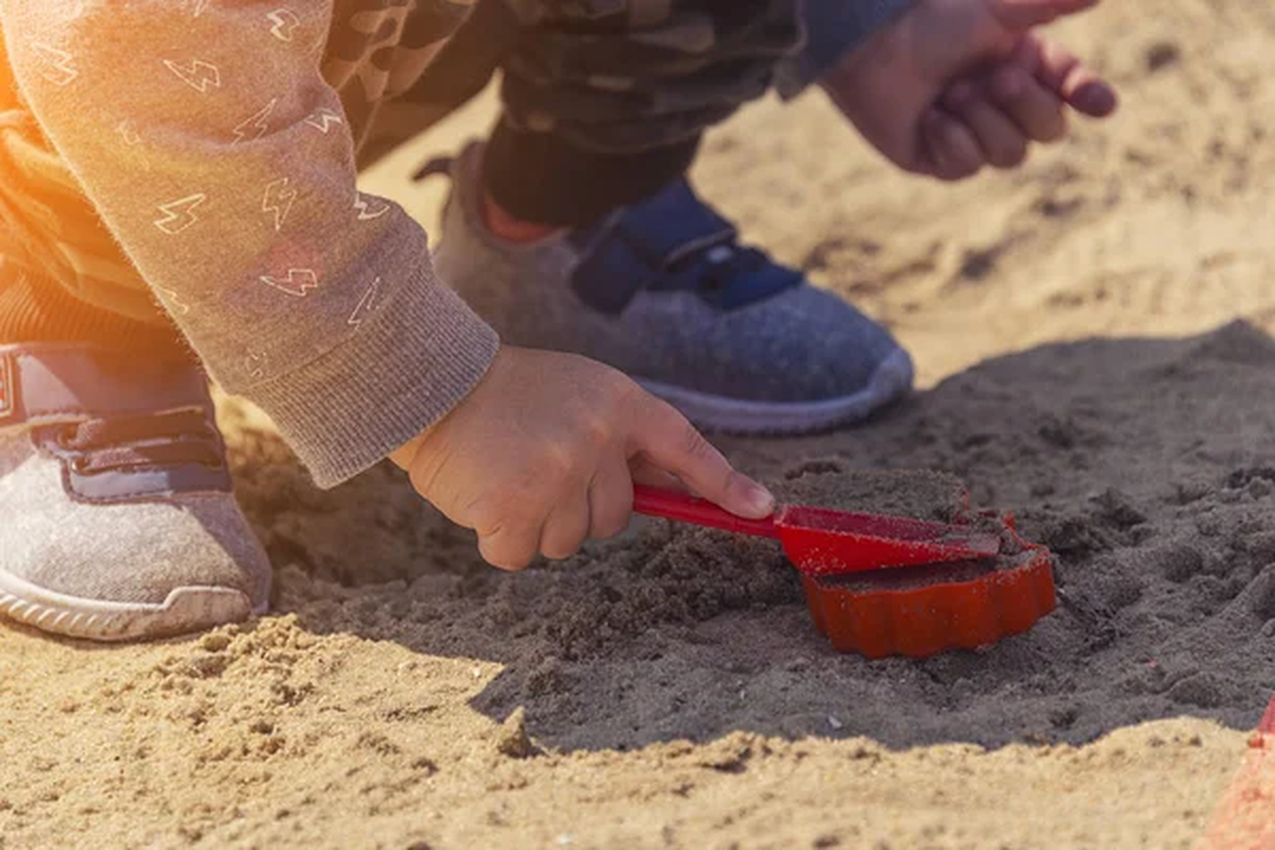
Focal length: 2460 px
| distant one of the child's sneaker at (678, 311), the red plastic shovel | child's sneaker |
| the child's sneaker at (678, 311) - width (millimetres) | 64 |
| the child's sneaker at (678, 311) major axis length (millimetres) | 165 |
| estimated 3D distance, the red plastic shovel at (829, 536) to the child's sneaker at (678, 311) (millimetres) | 220 |
